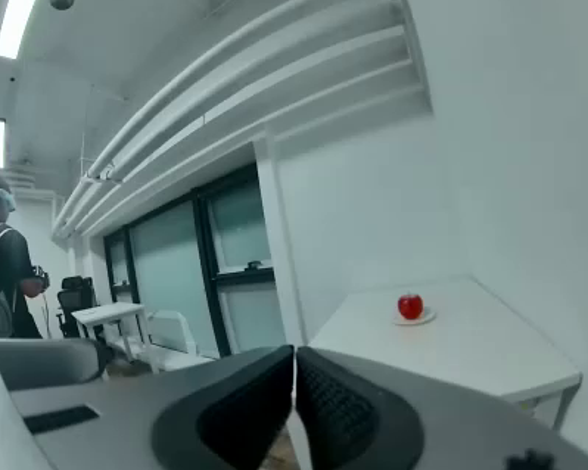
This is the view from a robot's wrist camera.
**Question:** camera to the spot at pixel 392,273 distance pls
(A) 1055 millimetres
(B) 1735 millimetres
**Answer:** A

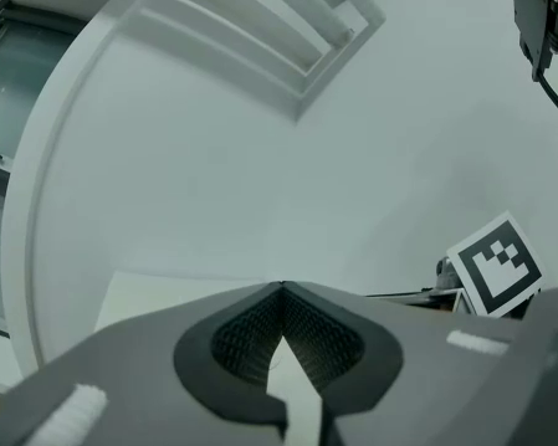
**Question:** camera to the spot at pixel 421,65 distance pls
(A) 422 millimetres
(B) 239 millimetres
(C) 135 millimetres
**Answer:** A

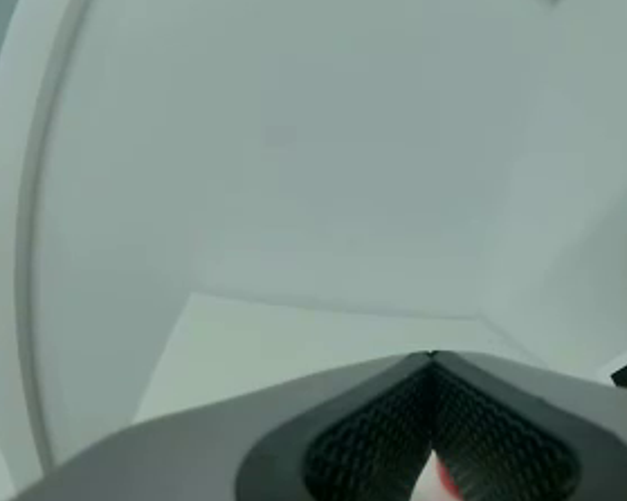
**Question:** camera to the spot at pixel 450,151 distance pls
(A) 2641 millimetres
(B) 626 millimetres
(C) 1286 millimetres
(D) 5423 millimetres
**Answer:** B

